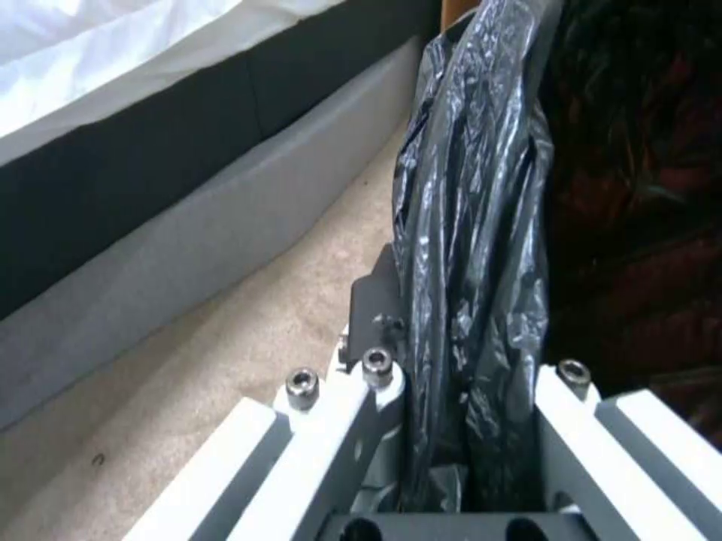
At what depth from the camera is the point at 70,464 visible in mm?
485

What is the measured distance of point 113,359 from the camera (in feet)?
1.949

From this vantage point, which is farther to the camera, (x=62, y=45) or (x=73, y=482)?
(x=73, y=482)

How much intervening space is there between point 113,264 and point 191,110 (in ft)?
0.660

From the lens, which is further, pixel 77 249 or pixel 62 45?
pixel 77 249

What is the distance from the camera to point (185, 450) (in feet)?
1.601

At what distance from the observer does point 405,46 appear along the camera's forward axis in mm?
1019

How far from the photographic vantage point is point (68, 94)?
1.223ft

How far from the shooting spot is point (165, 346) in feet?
2.018

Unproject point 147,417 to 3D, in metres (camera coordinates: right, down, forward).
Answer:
(-0.305, 0.155, 0.524)

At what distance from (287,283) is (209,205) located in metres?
0.177

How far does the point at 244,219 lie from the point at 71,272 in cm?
26.2

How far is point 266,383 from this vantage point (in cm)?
54.7

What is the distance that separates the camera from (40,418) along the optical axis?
0.531 m

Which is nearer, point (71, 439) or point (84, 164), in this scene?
point (84, 164)

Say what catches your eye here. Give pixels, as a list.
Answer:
- liner (466,248)

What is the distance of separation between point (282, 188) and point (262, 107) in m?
0.114

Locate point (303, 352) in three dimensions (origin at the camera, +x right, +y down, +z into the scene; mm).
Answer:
(-88, 94, 582)
